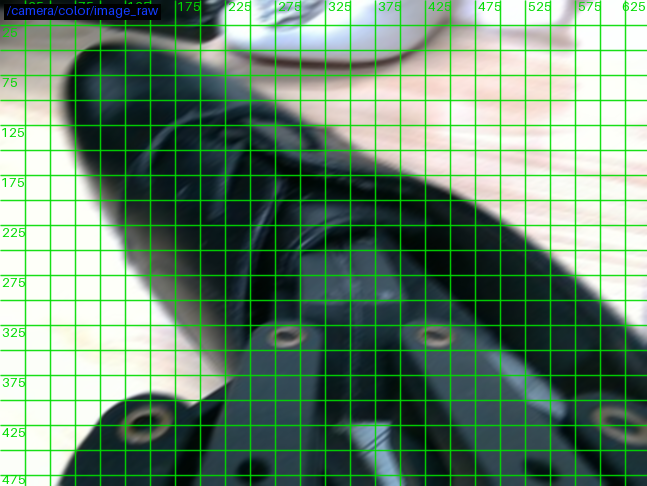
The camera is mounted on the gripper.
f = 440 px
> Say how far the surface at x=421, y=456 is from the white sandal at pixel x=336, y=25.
Approximately 20.1 centimetres.
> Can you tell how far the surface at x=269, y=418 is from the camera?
Approximately 5.6 centimetres.
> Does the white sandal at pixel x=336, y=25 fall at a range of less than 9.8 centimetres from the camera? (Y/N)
N.
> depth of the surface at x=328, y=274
Approximately 8.9 centimetres.
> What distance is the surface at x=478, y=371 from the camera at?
Approximately 6.6 centimetres.
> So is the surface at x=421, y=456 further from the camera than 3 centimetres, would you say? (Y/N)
Y.
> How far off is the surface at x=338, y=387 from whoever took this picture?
Approximately 8.3 centimetres.
